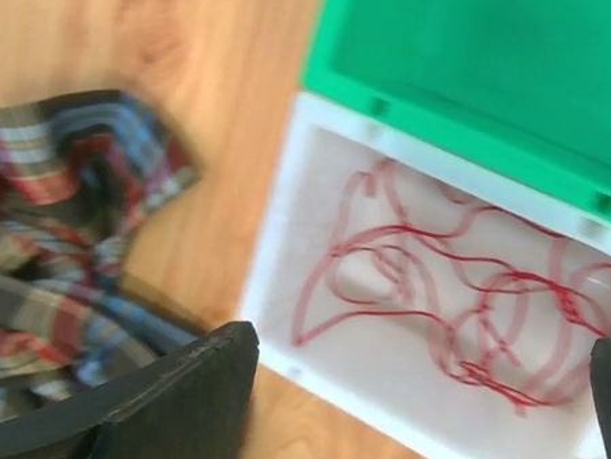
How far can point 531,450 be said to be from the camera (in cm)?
24.0

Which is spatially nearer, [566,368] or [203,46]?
[566,368]

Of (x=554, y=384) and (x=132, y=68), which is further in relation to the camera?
(x=132, y=68)

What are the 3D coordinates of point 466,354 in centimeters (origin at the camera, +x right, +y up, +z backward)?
(8.5, -6.6, -29.9)

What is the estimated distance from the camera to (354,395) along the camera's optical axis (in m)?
0.251

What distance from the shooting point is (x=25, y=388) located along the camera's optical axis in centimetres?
41.8

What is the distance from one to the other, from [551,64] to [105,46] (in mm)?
268

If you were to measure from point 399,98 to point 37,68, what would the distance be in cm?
29.2

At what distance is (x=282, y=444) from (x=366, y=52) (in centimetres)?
25.1

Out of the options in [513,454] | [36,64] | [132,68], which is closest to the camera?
[513,454]

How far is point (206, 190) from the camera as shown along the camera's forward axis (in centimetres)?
37.1

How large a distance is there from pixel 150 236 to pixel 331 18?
22.2 centimetres

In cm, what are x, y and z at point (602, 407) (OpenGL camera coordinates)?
(6.7, -4.1, -12.2)

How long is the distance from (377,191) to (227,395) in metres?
0.188

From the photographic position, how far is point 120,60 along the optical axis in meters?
0.388

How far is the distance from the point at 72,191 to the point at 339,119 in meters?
0.206

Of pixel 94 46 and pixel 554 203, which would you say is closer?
pixel 554 203

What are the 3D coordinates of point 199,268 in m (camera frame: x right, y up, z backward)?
(-0.064, -0.025, -0.385)

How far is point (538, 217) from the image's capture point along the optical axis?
196 mm

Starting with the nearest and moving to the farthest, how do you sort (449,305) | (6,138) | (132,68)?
(449,305)
(6,138)
(132,68)

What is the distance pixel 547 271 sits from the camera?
0.885 ft

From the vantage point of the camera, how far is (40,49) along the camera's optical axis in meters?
0.420

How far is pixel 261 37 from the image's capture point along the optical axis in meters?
0.334
